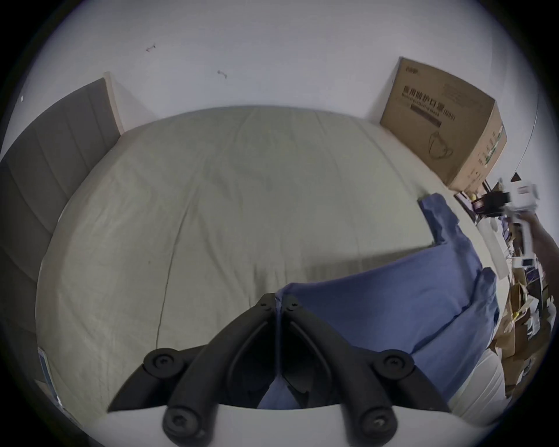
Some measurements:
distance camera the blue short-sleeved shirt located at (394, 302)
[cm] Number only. 17.6
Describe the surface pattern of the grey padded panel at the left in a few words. Padded strips divided by seams
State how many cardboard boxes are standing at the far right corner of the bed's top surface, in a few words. One cardboard box
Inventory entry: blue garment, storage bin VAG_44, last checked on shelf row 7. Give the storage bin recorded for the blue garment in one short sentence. The blue garment is recorded in storage bin VAG_44.
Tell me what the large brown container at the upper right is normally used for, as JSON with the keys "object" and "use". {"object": "cardboard box", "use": "packing, storing and shipping goods"}
